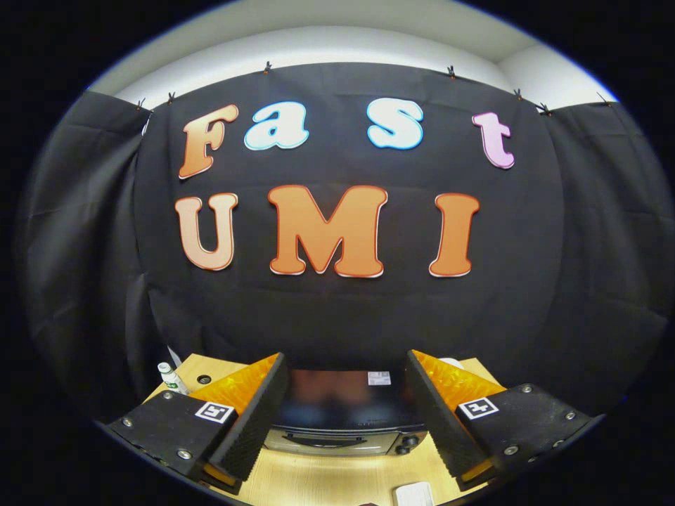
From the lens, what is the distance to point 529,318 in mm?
648

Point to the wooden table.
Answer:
[323, 478]

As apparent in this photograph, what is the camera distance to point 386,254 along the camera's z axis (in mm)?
651

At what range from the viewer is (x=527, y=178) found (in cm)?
59.7

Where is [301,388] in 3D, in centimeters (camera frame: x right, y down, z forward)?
(-7.1, 29.9, 36.9)

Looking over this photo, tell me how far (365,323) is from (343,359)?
7.04 inches

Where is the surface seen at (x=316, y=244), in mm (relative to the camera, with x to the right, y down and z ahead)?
(-59, -27, 651)

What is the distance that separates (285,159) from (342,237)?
324mm

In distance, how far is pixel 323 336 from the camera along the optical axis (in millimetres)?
700

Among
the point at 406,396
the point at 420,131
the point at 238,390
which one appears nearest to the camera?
the point at 238,390

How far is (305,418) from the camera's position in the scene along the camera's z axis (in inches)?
11.07

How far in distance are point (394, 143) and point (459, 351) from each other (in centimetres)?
84.6

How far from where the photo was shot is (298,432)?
244mm

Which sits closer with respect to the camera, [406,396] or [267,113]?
[406,396]

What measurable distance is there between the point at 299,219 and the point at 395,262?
0.311 metres

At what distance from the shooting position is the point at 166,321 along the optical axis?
2.517ft

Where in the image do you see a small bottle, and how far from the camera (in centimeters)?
[171,377], 35.2 centimeters

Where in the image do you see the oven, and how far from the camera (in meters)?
[348, 422], 0.271 meters

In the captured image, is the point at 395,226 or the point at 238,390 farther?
the point at 395,226

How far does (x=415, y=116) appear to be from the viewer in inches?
23.50
